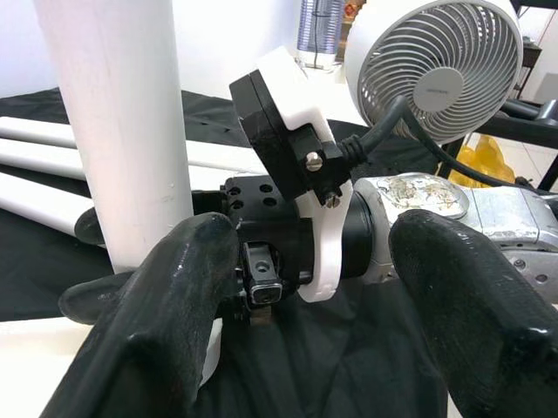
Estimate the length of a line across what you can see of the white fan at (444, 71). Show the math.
True size ~ 24.9 cm
Opposite edges: (346, 71), (519, 71)
Size in pixels = 519 - 346 = 173 px
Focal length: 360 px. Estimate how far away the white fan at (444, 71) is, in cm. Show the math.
Distance from the camera = focal length * true size / size in pixels = 360 * 24.9 / 173 = 51.8 cm
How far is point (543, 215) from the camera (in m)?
0.173
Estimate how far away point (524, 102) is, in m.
0.834
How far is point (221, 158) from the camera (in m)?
0.352
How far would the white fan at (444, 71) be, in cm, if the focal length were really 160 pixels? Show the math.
Distance from the camera = focal length * true size / size in pixels = 160 * 24.9 / 173 = 23.0 cm
